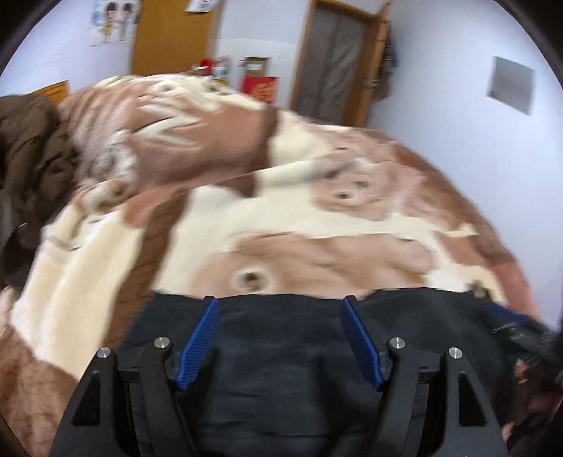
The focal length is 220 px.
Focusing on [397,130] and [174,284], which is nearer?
[174,284]

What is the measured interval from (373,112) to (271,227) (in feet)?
8.486

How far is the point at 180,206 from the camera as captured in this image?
34.4cm

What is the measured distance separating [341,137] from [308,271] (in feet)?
1.704

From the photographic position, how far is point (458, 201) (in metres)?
0.525

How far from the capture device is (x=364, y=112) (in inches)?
67.21

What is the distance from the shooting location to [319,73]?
6.971ft

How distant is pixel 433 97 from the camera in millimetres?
1147

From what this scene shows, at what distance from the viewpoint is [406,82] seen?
1408 millimetres

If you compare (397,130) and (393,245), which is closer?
(393,245)

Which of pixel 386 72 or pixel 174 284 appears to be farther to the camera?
pixel 386 72

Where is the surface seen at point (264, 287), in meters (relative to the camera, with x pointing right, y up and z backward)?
(-0.018, -0.061, -0.281)

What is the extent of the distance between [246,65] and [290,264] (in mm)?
2457

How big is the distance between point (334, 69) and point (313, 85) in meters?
0.387

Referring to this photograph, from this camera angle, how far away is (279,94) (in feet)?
6.949

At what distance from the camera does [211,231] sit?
0.325 m

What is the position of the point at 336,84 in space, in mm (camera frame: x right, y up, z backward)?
(773, 2093, -2246)
